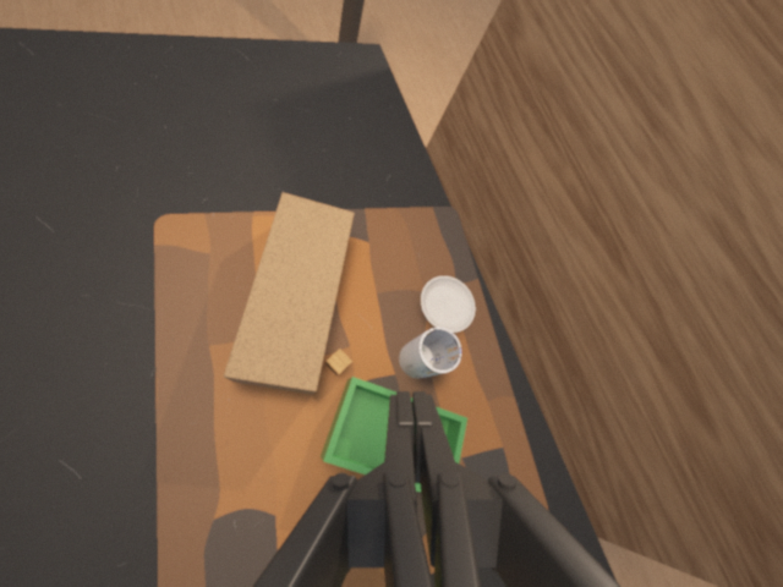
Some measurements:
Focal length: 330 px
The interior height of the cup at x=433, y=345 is 3 inches.
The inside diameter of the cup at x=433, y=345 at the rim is 2 inches.
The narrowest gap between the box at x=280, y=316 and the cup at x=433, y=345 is 4 inches.
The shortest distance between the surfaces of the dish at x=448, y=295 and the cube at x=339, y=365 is 5 inches.
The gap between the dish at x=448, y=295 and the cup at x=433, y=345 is 1 inch.
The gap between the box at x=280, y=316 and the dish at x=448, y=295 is 5 inches.
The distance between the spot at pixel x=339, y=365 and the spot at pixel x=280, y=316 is 4 inches.
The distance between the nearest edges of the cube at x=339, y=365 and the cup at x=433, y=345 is 3 inches.
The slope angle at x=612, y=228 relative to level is 90°.
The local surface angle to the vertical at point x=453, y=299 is 89°.
